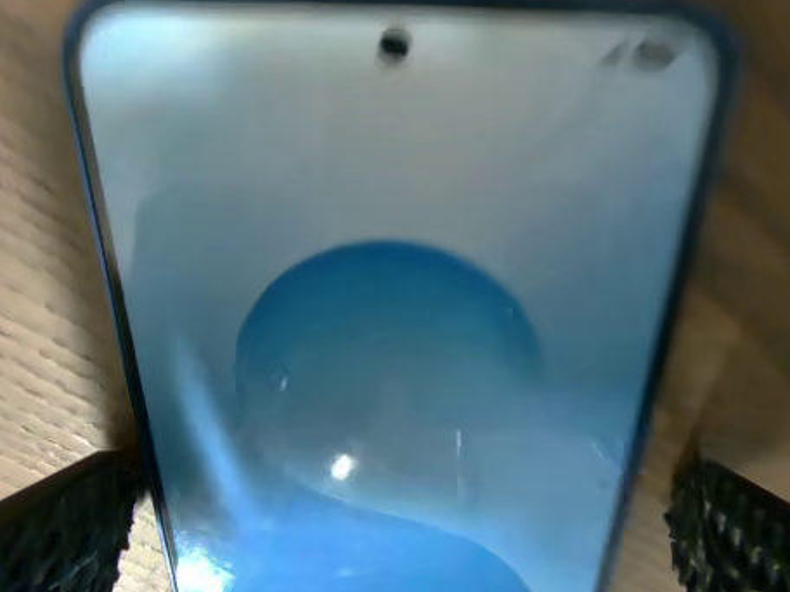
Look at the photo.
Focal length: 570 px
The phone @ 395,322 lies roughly 1.3 in from the fingertips.
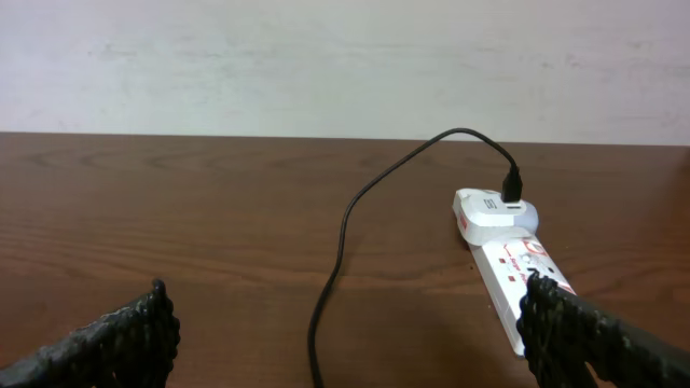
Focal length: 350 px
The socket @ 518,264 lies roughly 10.1 in from the fingertips.
